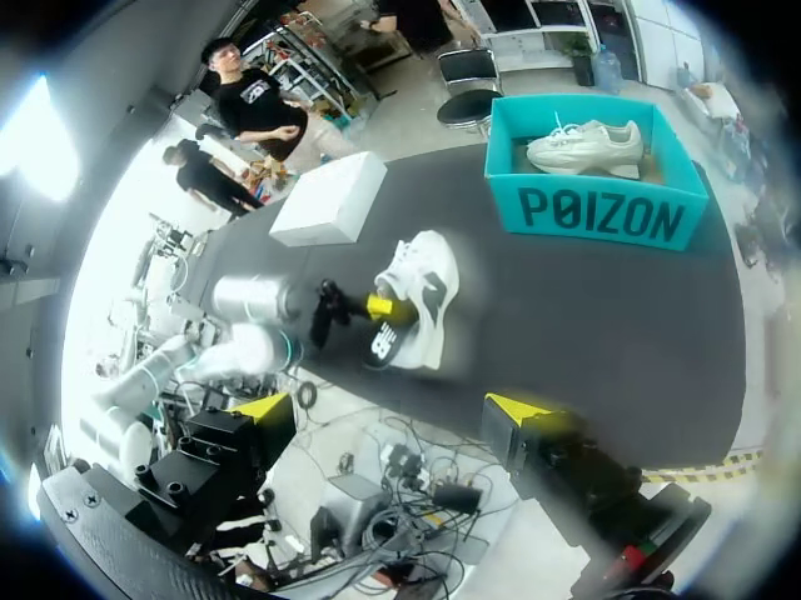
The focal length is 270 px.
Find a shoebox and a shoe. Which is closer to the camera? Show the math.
Shoebox: pixel (327, 206), depth ≈ 69.8 cm
Shoe: pixel (421, 275), depth ≈ 46.4 cm
Comparison: 46.4 < 69.8
Answer: shoe
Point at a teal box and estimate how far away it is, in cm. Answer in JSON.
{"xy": [596, 206], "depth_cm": 30.8}
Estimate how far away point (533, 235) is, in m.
0.454
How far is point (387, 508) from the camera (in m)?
0.963
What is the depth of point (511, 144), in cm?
51.2
